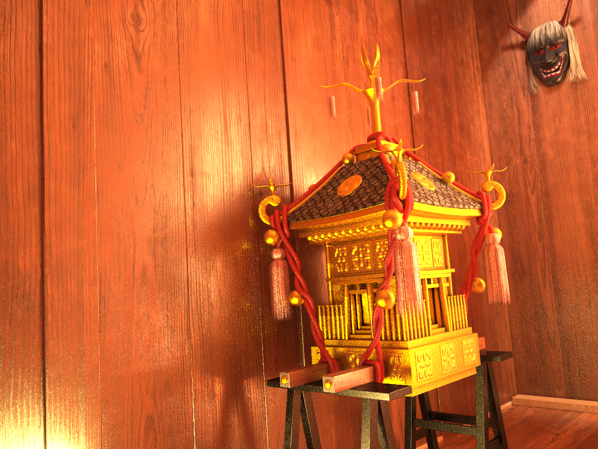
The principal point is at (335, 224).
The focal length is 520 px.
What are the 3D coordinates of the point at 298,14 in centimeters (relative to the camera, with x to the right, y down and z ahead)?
(-14, -80, 198)

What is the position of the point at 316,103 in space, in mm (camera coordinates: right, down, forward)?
(-71, -469, 1997)

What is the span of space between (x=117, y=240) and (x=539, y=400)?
90.8 inches

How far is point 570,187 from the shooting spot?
275cm

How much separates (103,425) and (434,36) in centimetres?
238

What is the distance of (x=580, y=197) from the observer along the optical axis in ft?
8.90

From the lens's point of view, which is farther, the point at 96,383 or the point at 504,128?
the point at 504,128

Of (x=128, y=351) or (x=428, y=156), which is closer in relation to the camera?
(x=128, y=351)

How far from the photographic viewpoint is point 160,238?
4.74 ft

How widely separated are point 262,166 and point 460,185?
0.67 m

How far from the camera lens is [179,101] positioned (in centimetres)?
155

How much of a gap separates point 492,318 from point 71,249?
7.22 feet

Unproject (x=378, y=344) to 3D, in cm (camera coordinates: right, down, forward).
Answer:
(12, 33, 141)

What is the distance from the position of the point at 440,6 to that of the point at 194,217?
203 centimetres

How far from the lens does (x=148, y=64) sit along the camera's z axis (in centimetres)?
149

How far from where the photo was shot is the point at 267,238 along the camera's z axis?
5.37 ft

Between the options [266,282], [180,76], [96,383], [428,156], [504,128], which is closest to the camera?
[96,383]

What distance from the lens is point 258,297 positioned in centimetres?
167

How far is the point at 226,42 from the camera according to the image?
1.71 m

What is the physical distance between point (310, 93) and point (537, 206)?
1.56 m

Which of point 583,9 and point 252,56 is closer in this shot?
point 252,56

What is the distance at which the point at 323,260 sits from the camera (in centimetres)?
191

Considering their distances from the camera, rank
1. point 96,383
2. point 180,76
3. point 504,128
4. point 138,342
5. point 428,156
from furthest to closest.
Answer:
point 504,128 > point 428,156 > point 180,76 > point 138,342 > point 96,383
